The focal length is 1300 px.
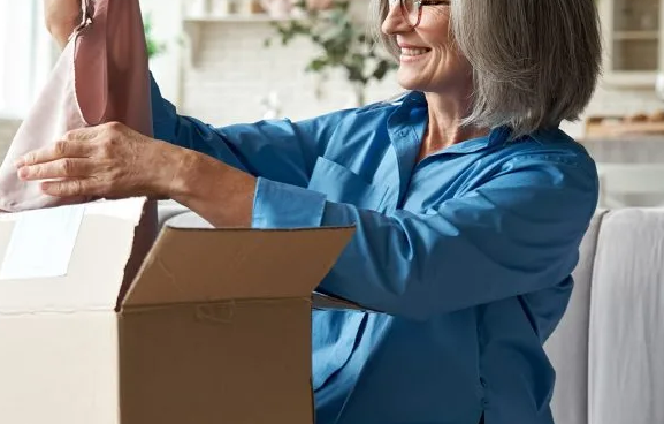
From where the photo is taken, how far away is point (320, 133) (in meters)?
1.70

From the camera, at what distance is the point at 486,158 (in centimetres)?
147

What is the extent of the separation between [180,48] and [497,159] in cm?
763

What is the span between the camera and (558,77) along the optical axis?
1482mm

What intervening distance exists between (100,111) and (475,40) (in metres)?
0.42

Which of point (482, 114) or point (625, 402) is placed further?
point (625, 402)

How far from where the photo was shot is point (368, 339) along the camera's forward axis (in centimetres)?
140

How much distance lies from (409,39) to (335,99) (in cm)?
718

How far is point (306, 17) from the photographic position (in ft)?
27.8

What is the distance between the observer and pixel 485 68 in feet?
4.75

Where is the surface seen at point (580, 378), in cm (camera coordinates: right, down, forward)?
(41, 28, 216)

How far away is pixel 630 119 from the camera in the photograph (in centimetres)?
639

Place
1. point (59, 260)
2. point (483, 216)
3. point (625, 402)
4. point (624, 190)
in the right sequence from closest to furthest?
point (59, 260) < point (483, 216) < point (625, 402) < point (624, 190)

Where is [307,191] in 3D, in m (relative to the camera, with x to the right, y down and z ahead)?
(-0.02, -0.02, 1.23)

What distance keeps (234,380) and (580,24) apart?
644 millimetres

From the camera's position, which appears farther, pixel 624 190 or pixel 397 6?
pixel 624 190

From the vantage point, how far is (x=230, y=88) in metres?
8.88

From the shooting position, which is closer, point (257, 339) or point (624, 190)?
point (257, 339)

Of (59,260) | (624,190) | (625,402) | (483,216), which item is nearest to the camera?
(59,260)

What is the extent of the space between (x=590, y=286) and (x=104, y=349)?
51.1 inches

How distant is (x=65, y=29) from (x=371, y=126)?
426 millimetres

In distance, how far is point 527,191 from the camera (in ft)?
4.46

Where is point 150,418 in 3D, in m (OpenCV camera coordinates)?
(-0.14, 0.16, 1.04)
